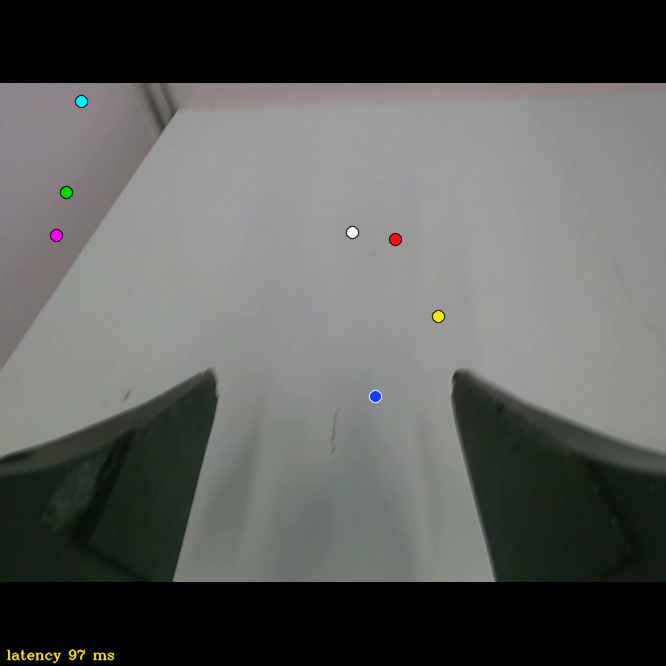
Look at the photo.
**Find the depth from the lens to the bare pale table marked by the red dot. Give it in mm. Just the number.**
327

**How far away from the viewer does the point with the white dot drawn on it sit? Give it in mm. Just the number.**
337

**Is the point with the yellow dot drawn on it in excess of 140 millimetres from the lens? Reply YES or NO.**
YES

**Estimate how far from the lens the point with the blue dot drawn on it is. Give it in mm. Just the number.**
247

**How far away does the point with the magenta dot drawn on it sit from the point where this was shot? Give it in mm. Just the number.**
379

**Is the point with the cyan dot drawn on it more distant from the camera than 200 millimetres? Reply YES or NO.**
YES

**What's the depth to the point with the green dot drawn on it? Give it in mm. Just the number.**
391

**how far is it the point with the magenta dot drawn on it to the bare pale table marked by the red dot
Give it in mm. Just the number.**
316

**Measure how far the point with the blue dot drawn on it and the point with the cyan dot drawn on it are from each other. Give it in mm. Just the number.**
422

